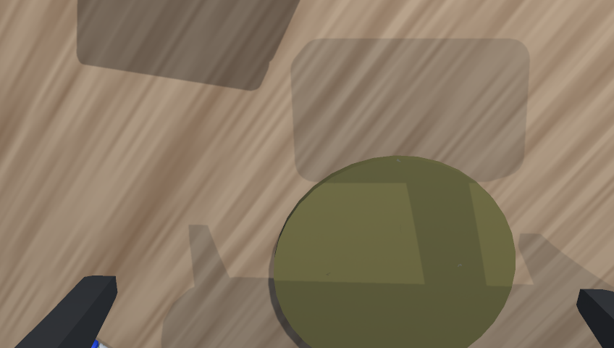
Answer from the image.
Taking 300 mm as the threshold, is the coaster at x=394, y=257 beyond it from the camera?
no
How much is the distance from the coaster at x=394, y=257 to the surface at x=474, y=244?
30 mm
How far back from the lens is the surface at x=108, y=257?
204 mm
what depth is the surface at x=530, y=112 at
185 mm
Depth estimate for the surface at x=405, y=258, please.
199 mm
